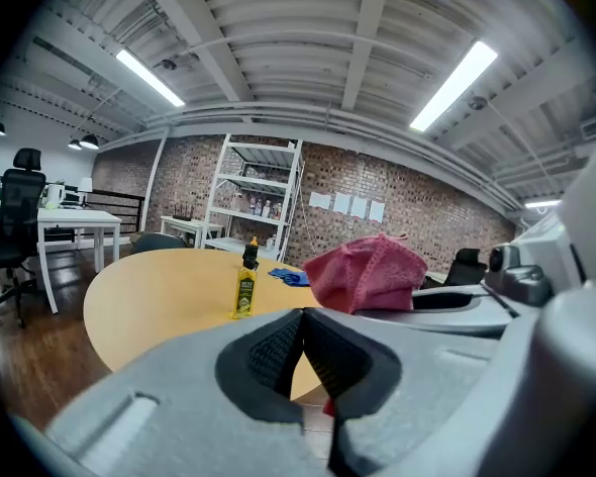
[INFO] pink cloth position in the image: (367, 275)
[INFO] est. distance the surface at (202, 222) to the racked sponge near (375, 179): no racked sponge in this image
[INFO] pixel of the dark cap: (250, 256)
